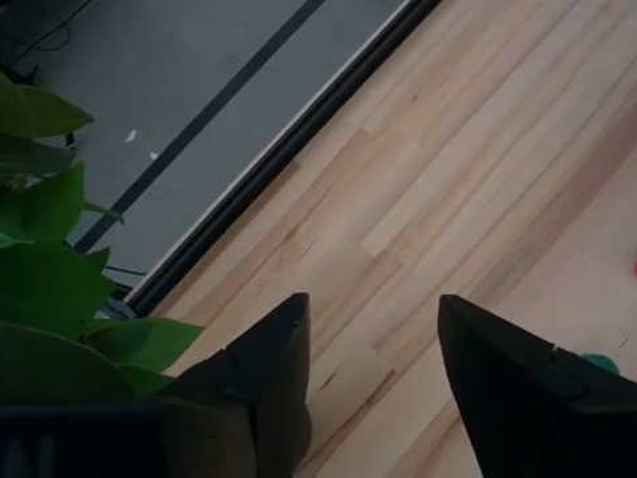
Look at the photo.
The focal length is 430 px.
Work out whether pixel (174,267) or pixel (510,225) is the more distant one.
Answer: pixel (174,267)
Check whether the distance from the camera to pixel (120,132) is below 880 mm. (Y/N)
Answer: N
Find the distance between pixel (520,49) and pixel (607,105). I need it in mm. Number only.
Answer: 110
